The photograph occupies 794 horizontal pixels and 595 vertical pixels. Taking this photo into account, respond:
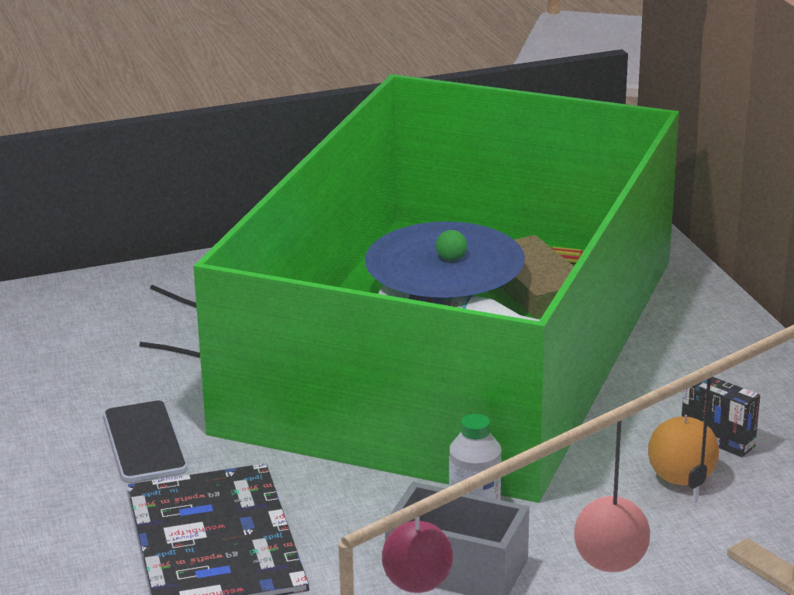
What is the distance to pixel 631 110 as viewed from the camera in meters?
2.371

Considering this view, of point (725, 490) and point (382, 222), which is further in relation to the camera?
point (382, 222)

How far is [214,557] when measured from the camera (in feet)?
6.160

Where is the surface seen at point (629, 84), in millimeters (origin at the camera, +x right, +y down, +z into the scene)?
(473, -435, 3711)

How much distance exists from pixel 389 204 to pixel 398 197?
0.98 inches

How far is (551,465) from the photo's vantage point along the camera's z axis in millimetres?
1998

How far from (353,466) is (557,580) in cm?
30.1

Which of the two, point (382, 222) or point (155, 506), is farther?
point (382, 222)

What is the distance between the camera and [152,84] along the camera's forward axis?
16.319 ft

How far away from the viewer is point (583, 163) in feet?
7.977

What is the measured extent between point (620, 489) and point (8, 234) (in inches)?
37.05

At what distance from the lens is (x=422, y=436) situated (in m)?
1.987

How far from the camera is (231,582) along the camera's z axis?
1840 mm

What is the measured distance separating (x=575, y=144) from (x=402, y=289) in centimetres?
35.1

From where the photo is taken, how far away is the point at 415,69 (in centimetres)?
504.9

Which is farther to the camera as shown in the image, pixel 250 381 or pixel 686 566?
pixel 250 381

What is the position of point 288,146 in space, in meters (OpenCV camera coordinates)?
(-0.150, -0.209, 2.528)

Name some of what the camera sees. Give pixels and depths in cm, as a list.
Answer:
- phone [144, 441]: 207.4 cm
- ball [612, 534]: 156.9 cm
